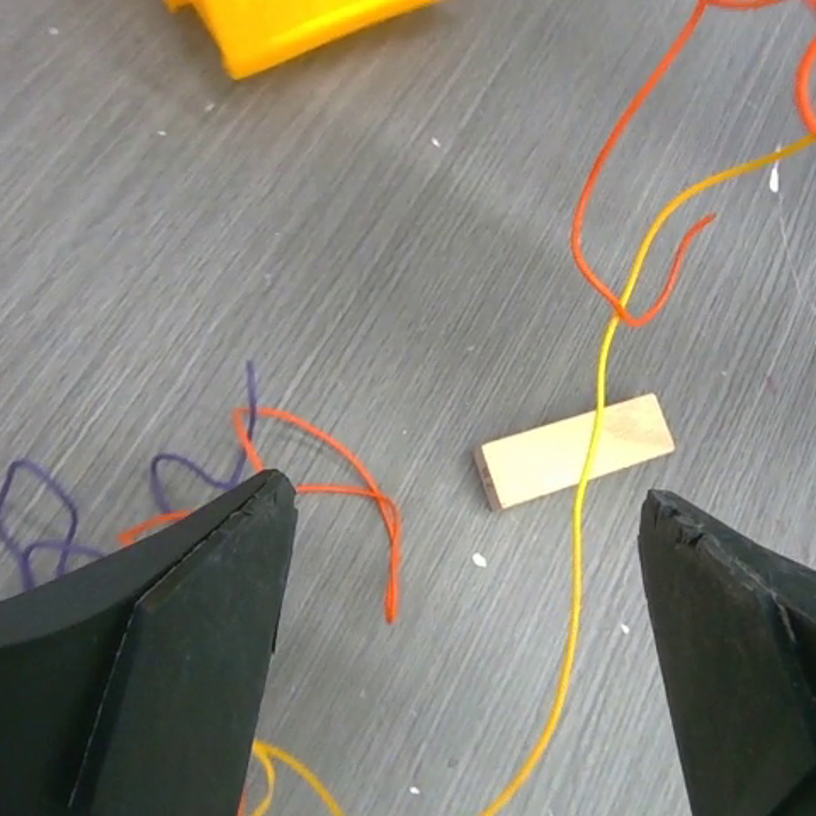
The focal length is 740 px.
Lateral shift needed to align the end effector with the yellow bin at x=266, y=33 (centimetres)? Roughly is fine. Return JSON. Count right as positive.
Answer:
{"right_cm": -7}
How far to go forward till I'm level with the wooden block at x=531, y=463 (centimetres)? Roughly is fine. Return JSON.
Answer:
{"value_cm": 8}
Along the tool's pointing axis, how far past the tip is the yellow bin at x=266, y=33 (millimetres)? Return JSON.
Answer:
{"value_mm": 193}
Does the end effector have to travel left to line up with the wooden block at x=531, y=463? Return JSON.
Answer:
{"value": false}
